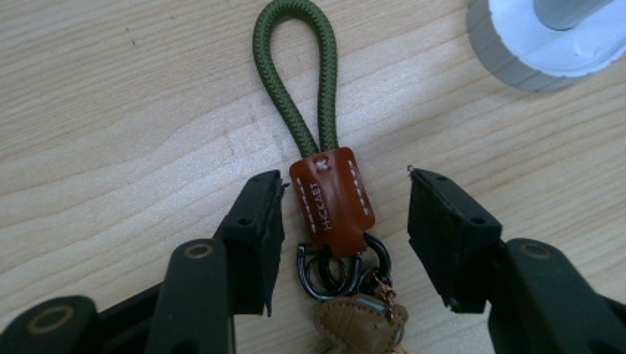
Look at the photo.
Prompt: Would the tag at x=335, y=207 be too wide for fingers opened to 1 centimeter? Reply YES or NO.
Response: YES

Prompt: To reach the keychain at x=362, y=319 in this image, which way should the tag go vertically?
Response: down

